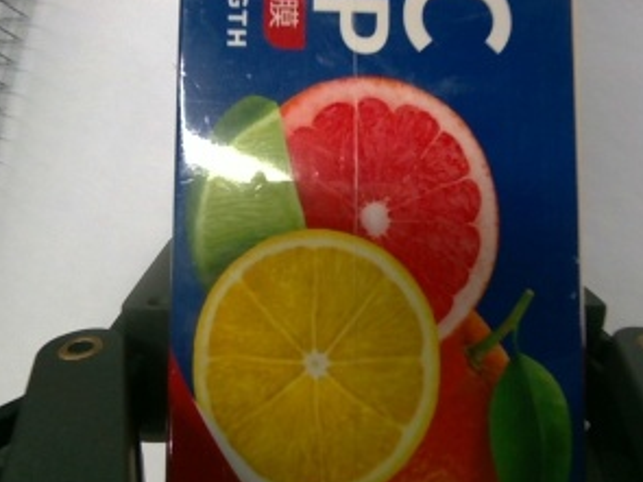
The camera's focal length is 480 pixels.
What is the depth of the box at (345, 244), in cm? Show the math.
Physical span ~ 5.8 cm
Endpoints: (175, 244), (576, 244)
Span in pixels = 576 - 175 = 401 px
Depth = focal length * physical span / span in pixels = 480 * 5.8 / 401 = 6.9 cm
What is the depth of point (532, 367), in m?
0.068
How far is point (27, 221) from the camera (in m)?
0.233
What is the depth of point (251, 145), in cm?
6.9
